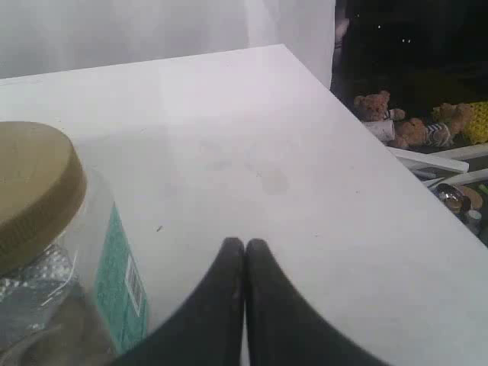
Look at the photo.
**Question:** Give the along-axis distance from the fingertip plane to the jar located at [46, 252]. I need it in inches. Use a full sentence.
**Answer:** Looking down the gripper's axis, the fingertips are behind the jar located at [46, 252] by 1.4in.

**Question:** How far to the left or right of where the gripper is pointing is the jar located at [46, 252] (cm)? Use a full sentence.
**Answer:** Centering the tool tip on the jar located at [46, 252] calls for a sideways translation of 8.1cm to the left.

